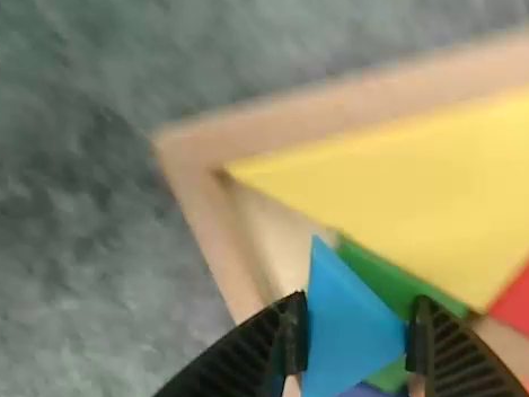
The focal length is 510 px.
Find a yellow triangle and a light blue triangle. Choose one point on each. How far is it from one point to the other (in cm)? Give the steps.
Yellow triangle: at (455, 191), depth ≈ 11.3 cm
Light blue triangle: at (355, 332), depth ≈ 11.2 cm
Difference across the image ≈ 3.8 cm
Depth difference = 11.3 - 11.2 = 0.1 cm
Total distance = sqrt(difference across the image^2 + depth difference^2) = sqrt(3.8^2 + 0.1^2) = 3.8 cm
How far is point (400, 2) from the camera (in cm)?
10.2
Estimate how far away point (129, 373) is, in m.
0.152
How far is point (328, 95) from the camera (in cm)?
10.4
